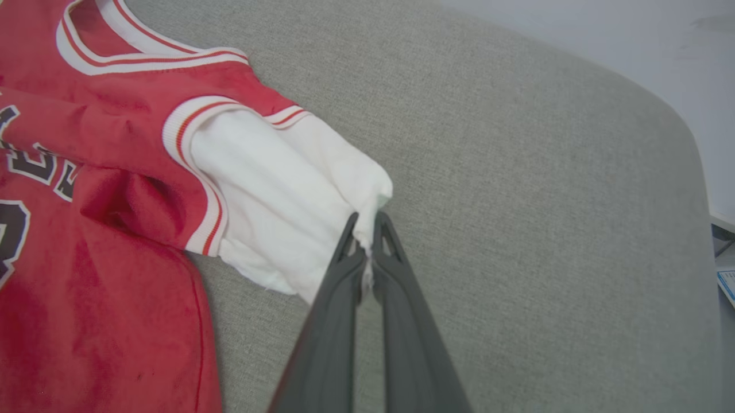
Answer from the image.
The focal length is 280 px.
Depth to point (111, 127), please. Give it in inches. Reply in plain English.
From where the picture was taken, point (111, 127) is about 5.6 inches away.
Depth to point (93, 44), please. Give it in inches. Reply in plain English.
From where the picture was taken, point (93, 44) is about 7.6 inches away.
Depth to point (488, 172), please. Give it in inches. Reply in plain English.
From where the picture was taken, point (488, 172) is about 8.2 inches away.
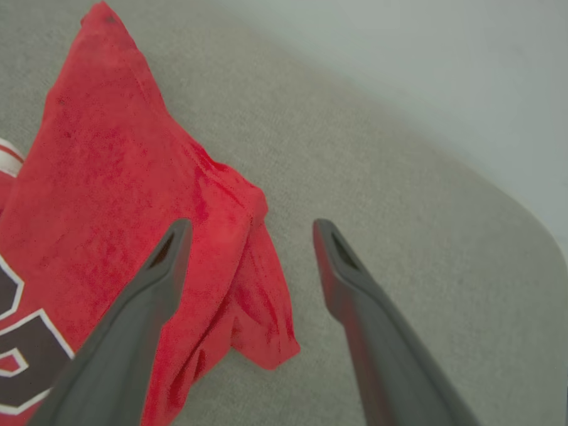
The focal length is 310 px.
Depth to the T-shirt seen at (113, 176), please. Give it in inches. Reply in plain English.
From where the picture was taken, the T-shirt seen at (113, 176) is about 6.8 inches away.
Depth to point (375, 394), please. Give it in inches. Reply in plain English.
From where the picture was taken, point (375, 394) is about 2.6 inches away.
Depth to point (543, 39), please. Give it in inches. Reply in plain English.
From where the picture was taken, point (543, 39) is about 14.3 inches away.
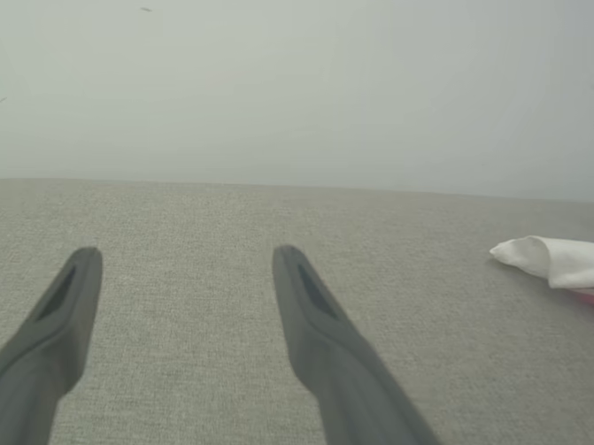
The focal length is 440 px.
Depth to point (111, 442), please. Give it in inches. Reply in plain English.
From where the picture was taken, point (111, 442) is about 7.5 inches away.
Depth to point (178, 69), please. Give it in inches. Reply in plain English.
From where the picture was taken, point (178, 69) is about 21.7 inches away.
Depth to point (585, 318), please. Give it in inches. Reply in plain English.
From where the picture was taken, point (585, 318) is about 12.9 inches away.
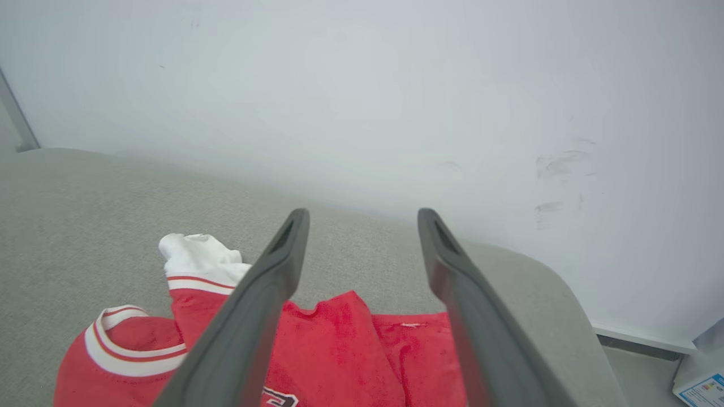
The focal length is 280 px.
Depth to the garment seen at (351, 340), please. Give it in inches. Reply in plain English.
From where the picture was taken, the garment seen at (351, 340) is about 10.2 inches away.
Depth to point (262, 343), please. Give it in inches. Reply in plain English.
From where the picture was taken, point (262, 343) is about 2.7 inches away.
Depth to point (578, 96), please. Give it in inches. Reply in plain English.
From where the picture was taken, point (578, 96) is about 17.3 inches away.
